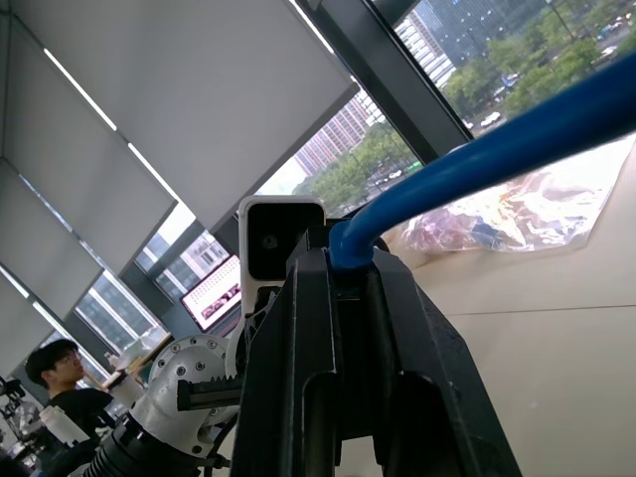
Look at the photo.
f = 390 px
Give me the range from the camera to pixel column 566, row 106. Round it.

Somewhere near 4 centimeters.

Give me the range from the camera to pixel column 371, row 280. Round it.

Somewhere near 8 centimeters.

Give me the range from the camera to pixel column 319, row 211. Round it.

Somewhere near 21 centimeters.

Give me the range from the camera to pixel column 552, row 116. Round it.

Somewhere near 4 centimeters.

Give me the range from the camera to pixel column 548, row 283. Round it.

Somewhere near 37 centimeters.

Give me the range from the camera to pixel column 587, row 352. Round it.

Somewhere near 27 centimeters.

